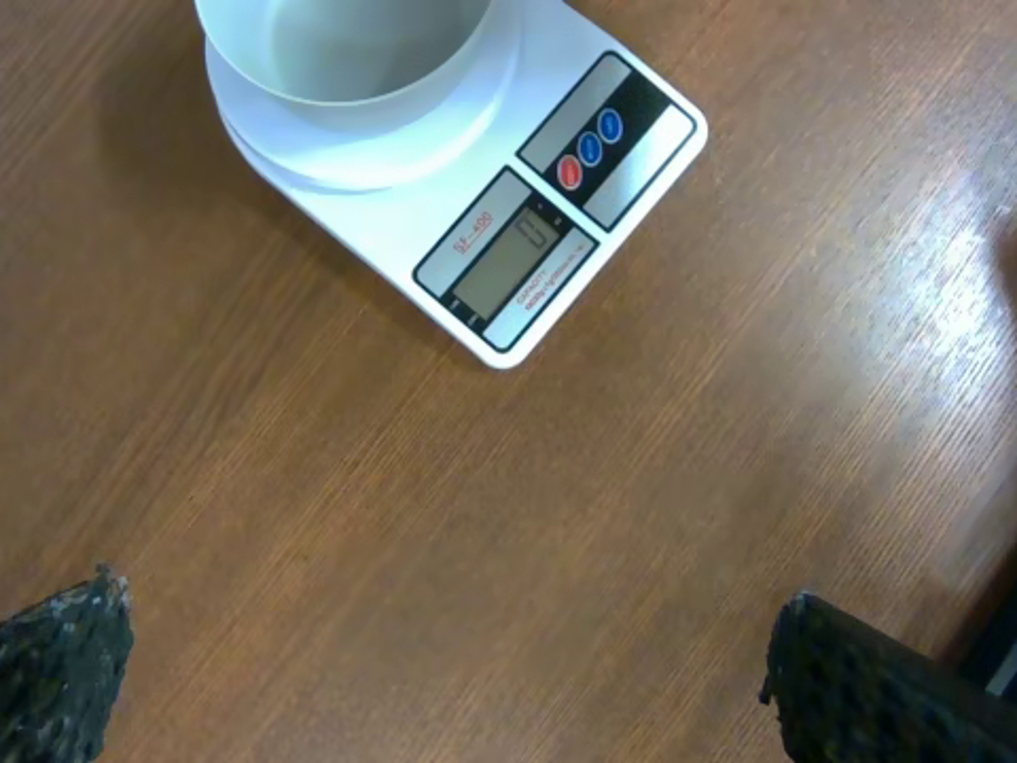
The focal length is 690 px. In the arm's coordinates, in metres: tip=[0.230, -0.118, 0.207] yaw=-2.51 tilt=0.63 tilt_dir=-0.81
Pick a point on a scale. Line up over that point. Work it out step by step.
Scale: pixel (486, 198)
Where the gripper would land: (500, 537)
Error right in the image: about -0.006 m
Error up in the image: about 0.151 m
Image right, in the arm's axes = (cos(yaw), sin(yaw)) = (cos(-2.51), sin(-2.51)) = (-0.807, -0.590)
Image up, in the arm's axes = (-sin(yaw), cos(yaw)) = (0.590, -0.807)
Move = error right * image right + error up * image up = -0.006 * (-0.807, -0.590) + 0.151 * (0.590, -0.807) = (0.094, -0.118) m
Goal = tip + move = (0.230, -0.118) + (0.094, -0.118) = (0.324, -0.236) m
Length of the move = sqrt(0.094^2 + (-0.118)^2) = 0.151 m
Lined up before the move (within 0.02 m)? 0.151 >= 0.02, so no
